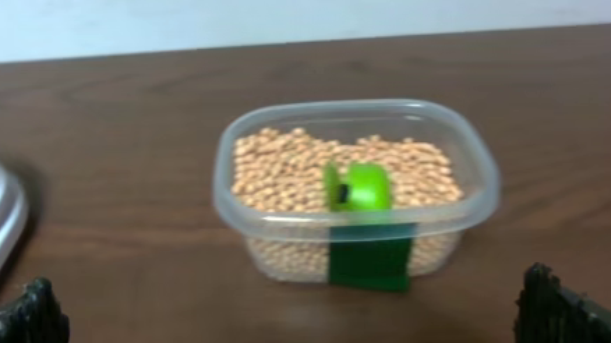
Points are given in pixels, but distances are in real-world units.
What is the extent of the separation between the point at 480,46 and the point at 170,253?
438mm

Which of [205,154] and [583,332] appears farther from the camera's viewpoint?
[205,154]

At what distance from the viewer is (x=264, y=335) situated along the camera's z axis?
10.12 inches

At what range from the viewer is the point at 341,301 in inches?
10.77

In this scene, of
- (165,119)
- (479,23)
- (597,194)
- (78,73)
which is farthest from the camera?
(479,23)

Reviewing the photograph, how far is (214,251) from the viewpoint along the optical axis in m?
0.308

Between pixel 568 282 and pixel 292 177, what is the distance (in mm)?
177

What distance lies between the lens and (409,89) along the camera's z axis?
0.474 m

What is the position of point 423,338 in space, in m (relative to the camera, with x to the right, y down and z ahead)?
(0.064, 0.092, 0.253)

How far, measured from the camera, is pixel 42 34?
1.808 feet

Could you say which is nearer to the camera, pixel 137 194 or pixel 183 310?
pixel 183 310

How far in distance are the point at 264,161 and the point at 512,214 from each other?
0.180m

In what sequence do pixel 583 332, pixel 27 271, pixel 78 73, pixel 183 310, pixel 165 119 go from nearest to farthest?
pixel 583 332 < pixel 183 310 < pixel 27 271 < pixel 165 119 < pixel 78 73

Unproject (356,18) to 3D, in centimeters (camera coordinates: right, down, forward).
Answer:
(6.5, -19.6, 58.2)

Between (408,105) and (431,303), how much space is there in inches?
5.09

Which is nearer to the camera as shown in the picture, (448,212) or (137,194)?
(448,212)

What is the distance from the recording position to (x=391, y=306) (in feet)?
0.886

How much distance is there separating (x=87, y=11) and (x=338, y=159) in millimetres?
421

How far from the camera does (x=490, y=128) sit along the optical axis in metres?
0.411

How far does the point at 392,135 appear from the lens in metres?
0.319

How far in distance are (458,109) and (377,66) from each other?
0.122 m

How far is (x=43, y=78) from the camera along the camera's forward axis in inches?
21.13

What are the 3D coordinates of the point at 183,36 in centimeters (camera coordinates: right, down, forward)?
(-15.8, -17.3, 57.3)
